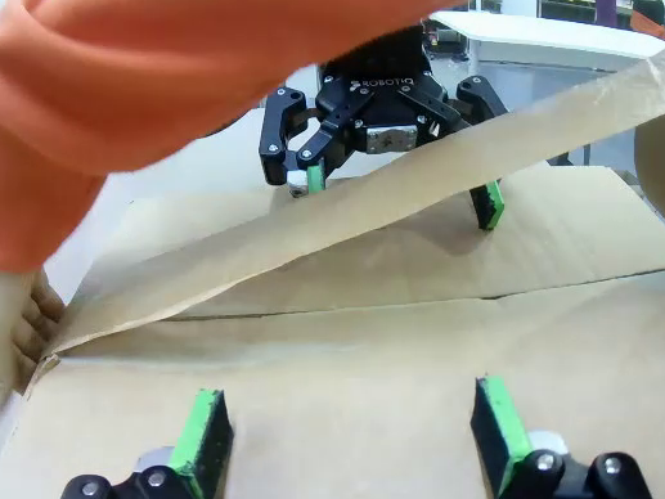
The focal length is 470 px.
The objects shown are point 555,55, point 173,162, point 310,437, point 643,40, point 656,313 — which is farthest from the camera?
point 643,40

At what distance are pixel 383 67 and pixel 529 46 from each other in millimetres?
1192

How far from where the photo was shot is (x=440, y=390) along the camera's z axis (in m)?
0.161

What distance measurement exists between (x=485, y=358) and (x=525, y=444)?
76mm

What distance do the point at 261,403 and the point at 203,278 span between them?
6.4 centimetres

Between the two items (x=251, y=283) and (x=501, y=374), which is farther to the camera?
(x=251, y=283)

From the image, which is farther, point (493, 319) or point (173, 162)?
point (173, 162)

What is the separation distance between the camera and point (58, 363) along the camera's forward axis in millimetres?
187

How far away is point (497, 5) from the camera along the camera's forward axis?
3.482 meters

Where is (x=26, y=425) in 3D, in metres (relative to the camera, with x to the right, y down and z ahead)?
(-0.128, 0.072, 0.155)

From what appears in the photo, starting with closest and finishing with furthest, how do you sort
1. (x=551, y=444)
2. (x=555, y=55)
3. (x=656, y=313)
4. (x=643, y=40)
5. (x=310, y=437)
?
(x=551, y=444), (x=310, y=437), (x=656, y=313), (x=555, y=55), (x=643, y=40)

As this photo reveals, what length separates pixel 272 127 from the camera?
0.847 feet

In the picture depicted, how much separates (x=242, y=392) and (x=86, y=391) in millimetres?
70

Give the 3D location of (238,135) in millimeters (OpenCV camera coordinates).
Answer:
(-136, -166, 655)

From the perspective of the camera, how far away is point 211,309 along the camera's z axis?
8.33 inches

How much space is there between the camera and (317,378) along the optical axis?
0.172 meters

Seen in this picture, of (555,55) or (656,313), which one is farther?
(555,55)

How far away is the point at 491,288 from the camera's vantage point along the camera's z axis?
206mm

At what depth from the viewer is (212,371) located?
179 mm

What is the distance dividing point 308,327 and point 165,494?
115 millimetres

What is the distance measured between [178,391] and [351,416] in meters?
0.069

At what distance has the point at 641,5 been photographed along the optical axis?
299.3 centimetres

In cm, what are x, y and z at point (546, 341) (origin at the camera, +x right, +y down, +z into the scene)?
(8.7, 3.7, 17.4)
